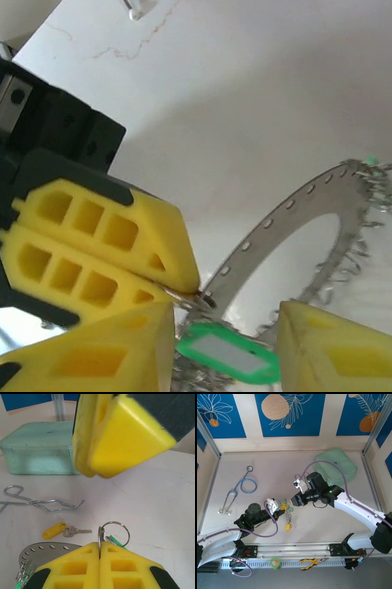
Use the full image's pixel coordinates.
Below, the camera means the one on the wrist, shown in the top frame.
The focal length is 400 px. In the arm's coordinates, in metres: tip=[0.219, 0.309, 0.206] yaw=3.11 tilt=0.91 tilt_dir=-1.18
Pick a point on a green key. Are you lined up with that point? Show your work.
Green key: at (228, 355)
Spot straight below the gripper: (366, 321)
Error right in the picture ≈ -0.025 m
Error up in the picture ≈ -0.012 m
Picture right, in the arm's axes = (cos(yaw), sin(yaw)) = (cos(3.11), sin(3.11)) = (-1.000, 0.032)
Picture up, in the arm's axes = (-sin(yaw), cos(yaw)) = (-0.032, -1.000)
Move = error right · picture right + error up · picture up = -0.025 · (-1.000, 0.032) + (-0.012) · (-0.032, -1.000) = (0.025, 0.011) m
New position = tip + move = (0.219, 0.309) + (0.025, 0.011) = (0.244, 0.320) m
Length of the move = √(0.025² + 0.011²) = 0.027 m
Lined up (within 0.02 m)? 0.027 ≥ 0.02, so no
